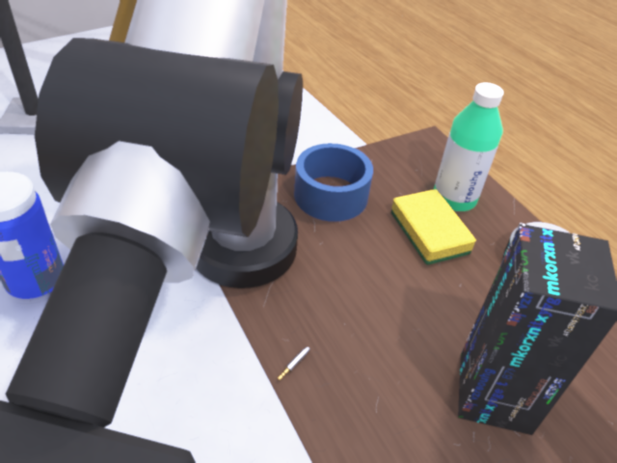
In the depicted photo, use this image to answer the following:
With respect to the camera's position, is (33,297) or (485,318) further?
(33,297)

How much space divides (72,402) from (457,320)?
1.492ft

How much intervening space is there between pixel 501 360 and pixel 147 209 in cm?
32.1

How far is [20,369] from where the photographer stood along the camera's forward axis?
0.785ft

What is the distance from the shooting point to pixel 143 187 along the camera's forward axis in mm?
261

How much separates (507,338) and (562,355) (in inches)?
1.71

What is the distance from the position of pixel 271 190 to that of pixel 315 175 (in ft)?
0.613

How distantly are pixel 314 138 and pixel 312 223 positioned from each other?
174 mm

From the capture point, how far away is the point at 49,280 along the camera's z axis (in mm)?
587

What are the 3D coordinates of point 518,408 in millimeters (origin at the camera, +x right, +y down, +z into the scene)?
(181, 152, 499)

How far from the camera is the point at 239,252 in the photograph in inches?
24.06

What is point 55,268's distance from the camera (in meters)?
0.589

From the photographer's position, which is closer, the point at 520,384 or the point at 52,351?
the point at 52,351

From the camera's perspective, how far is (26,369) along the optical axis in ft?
0.777

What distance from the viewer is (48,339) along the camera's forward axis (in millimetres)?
241

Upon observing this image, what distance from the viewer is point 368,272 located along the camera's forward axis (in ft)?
2.131

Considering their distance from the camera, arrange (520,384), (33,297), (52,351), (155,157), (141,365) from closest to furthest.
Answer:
(52,351)
(155,157)
(520,384)
(141,365)
(33,297)

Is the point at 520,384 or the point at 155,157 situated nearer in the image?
the point at 155,157

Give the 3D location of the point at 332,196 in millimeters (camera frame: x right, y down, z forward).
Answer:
(28, -41, 675)

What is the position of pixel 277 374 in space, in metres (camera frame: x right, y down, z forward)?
(-0.030, 0.136, 0.551)

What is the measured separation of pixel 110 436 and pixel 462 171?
21.44 inches

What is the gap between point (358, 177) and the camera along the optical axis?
0.738m

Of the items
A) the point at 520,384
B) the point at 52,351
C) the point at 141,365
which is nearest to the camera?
the point at 52,351
